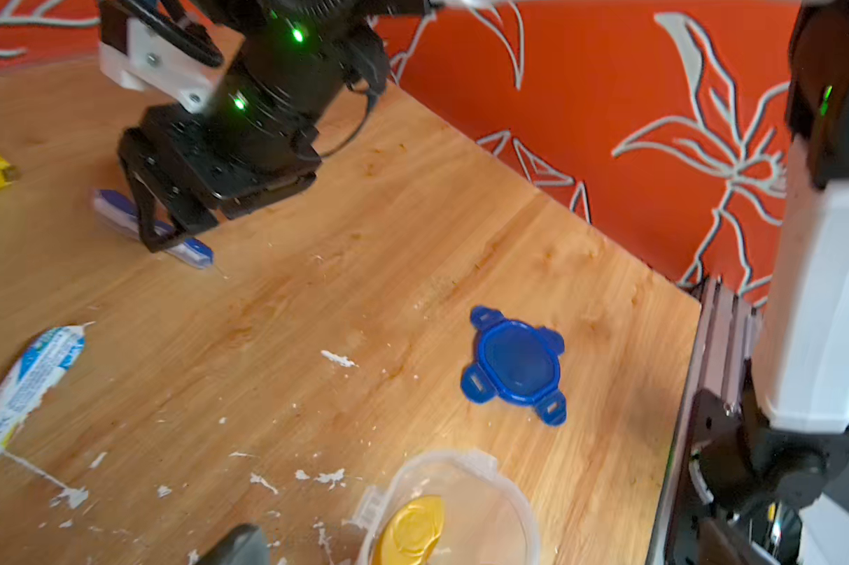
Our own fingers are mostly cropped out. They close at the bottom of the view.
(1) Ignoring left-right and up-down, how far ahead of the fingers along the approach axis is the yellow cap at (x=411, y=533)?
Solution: 8.0 cm along the approach axis.
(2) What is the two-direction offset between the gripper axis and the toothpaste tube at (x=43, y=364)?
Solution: It's 27.7 cm left and 9.1 cm down in the gripper's frame.
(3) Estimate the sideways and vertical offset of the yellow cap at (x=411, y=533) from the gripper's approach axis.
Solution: The in-plane displacement from the gripper axis to the yellow cap at (x=411, y=533) amounts to 3.2 cm left and 10.5 cm down.
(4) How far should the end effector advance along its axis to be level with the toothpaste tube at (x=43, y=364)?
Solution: The toothpaste tube at (x=43, y=364): 18.0 cm.
